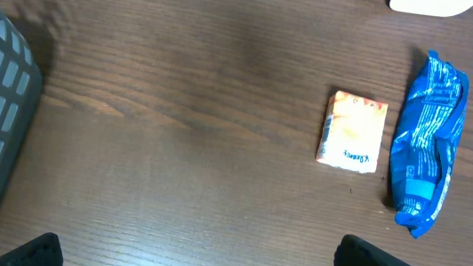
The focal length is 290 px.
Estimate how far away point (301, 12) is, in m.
0.344
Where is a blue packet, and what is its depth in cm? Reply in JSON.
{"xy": [430, 122], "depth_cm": 30.1}
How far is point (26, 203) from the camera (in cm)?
31.1
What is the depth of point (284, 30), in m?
0.340
